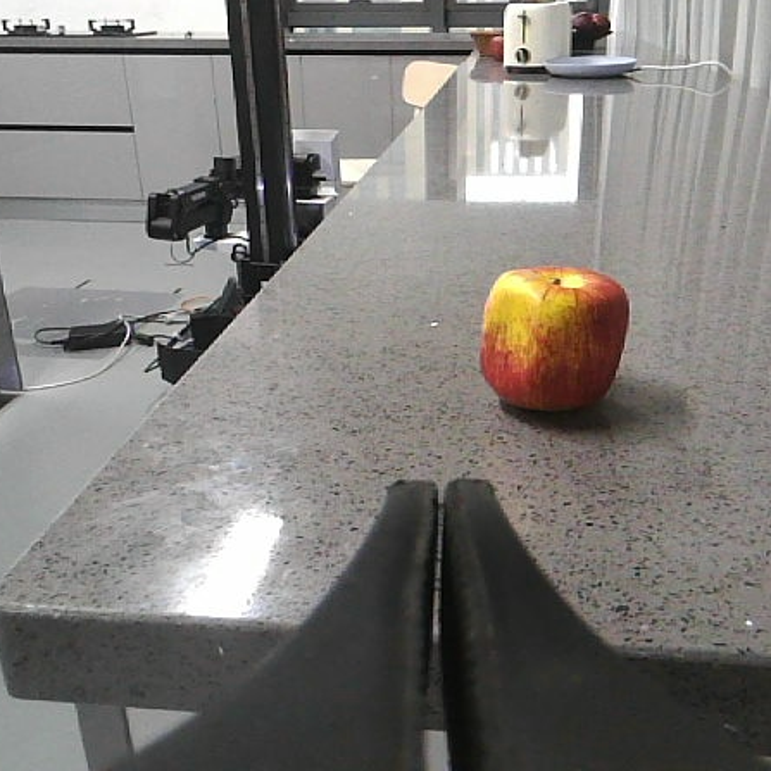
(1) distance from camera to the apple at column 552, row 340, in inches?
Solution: I'd say 15.2 inches.
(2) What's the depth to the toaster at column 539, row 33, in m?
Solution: About 2.219 metres.
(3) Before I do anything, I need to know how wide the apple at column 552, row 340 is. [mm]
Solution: The apple at column 552, row 340: about 69 millimetres.
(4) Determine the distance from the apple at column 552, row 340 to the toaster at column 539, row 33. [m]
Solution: I get 2.000 metres.
